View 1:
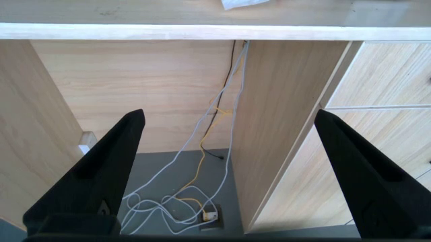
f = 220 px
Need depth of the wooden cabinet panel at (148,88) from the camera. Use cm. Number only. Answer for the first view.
92.7
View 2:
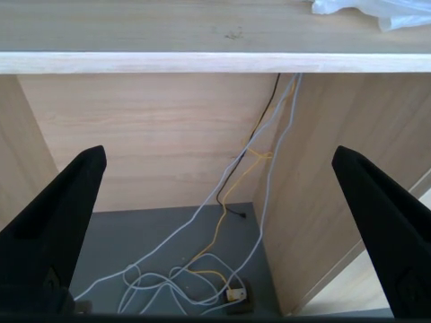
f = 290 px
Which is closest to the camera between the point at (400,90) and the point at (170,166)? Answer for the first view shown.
point at (400,90)
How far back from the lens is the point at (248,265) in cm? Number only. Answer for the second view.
112.4
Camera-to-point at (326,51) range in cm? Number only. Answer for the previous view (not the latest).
38.6
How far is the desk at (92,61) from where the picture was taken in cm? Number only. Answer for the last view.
25.2
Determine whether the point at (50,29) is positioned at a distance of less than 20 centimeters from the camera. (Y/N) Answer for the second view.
N
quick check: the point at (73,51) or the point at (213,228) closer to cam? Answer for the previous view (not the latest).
point at (73,51)
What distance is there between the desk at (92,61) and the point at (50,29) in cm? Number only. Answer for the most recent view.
5.4
